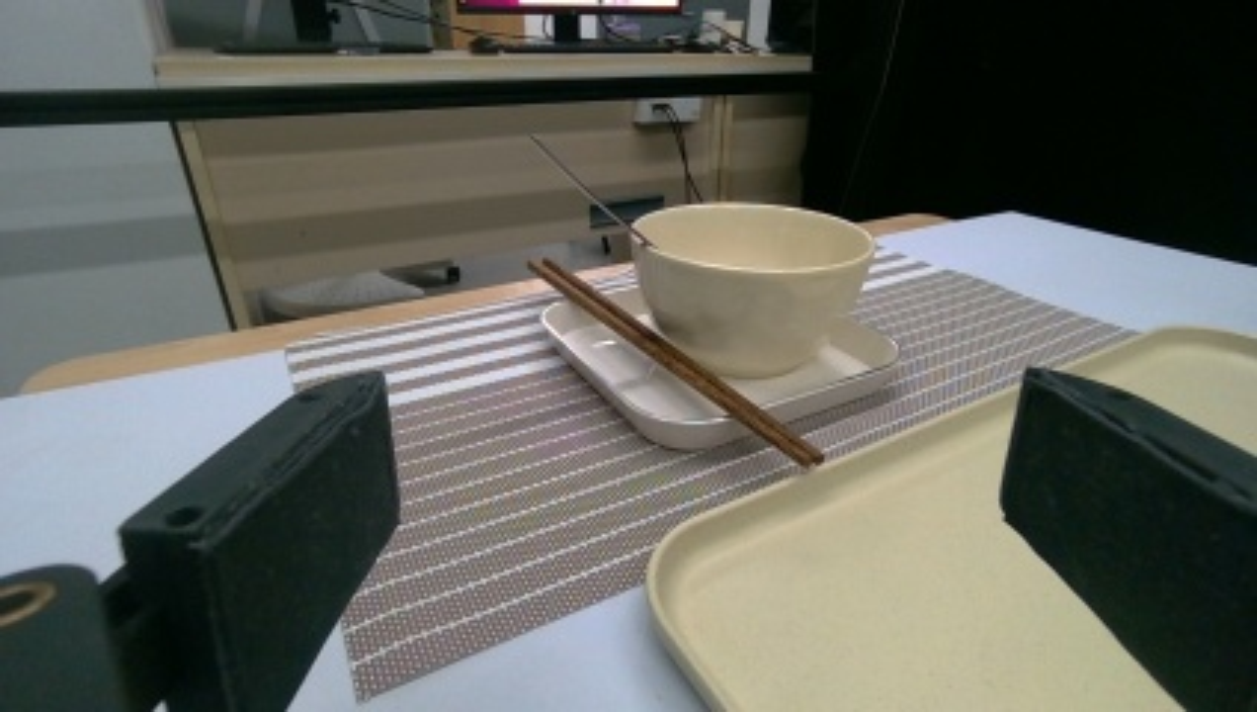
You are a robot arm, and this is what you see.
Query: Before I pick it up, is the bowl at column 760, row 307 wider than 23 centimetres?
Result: no
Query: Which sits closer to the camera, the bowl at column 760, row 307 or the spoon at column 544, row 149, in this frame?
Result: the bowl
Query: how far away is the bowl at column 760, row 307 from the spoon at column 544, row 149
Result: ~124.0 centimetres
